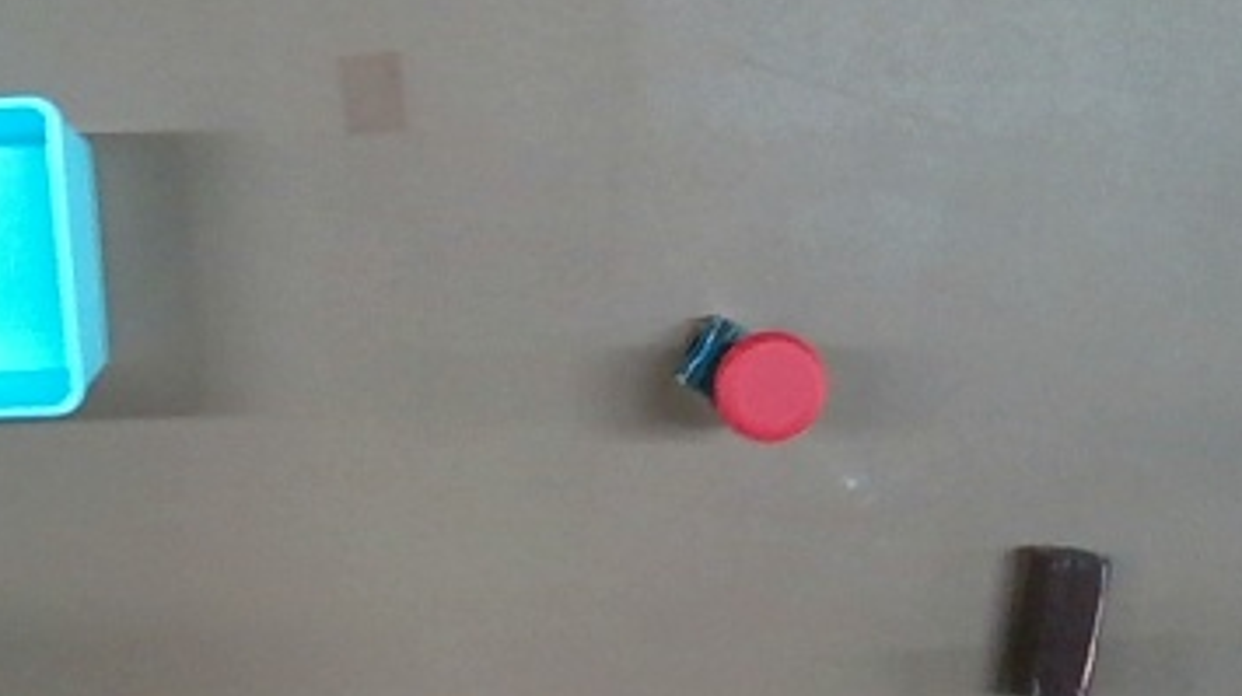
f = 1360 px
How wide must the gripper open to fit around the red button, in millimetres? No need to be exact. 37
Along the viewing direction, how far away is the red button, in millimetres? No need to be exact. 469
